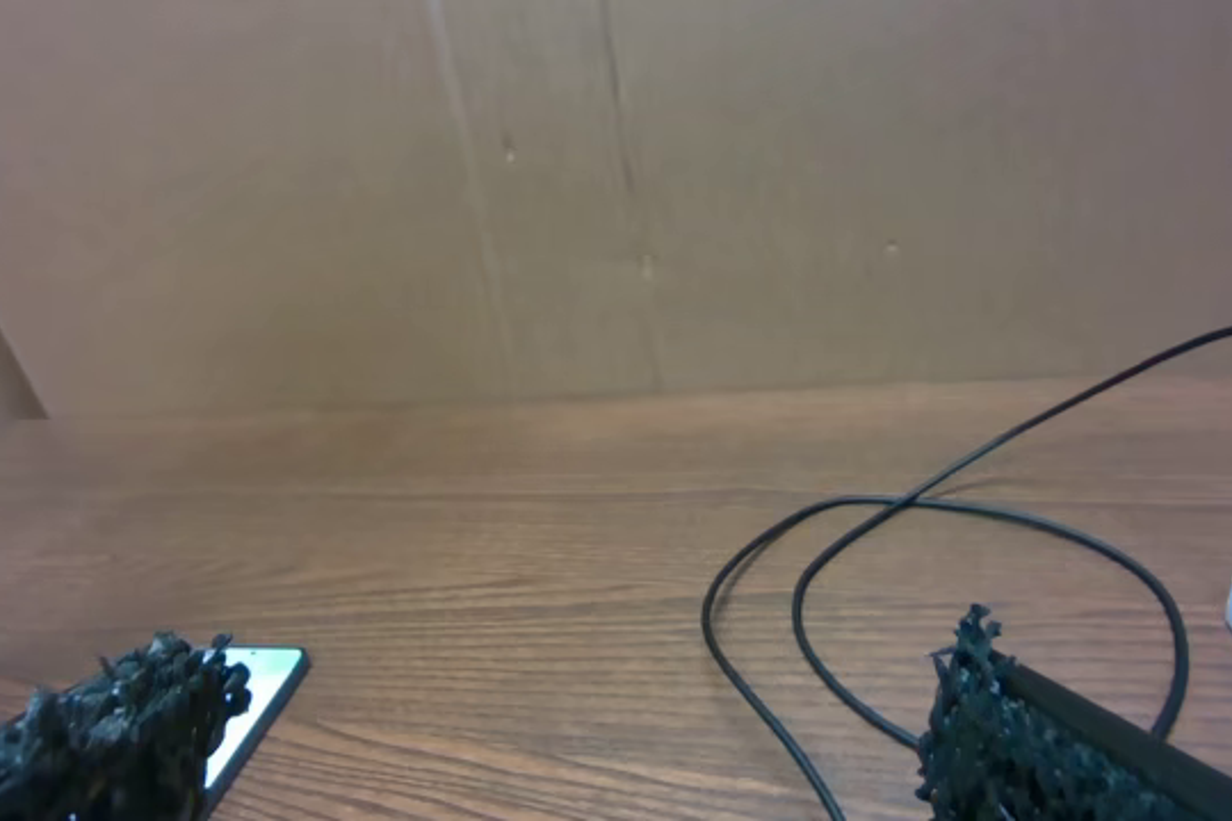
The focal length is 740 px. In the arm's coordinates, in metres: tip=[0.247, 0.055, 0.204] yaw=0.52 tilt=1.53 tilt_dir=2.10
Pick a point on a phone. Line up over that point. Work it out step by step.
Phone: at (279, 664)
Spot straight below the gripper: below the image
Error right in the image ≈ -0.220 m
Error up in the image ≈ 0.241 m
Image right, in the arm's axes = (cos(yaw), sin(yaw)) = (cos(0.52), sin(0.52)) = (0.868, 0.497)
Image up, in the arm's axes = (-sin(yaw), cos(yaw)) = (-0.497, 0.868)
Move = error right · image right + error up · image up = -0.220 · (0.868, 0.497) + 0.241 · (-0.497, 0.868) = (-0.311, 0.100) m
New position = tip + move = (0.247, 0.055) + (-0.311, 0.100) = (-0.064, 0.155) m
Length of the move = √((-0.311)² + 0.100²) = 0.327 m
Lined up before moving (within 0.02 m)? 0.327 ≥ 0.02, so no
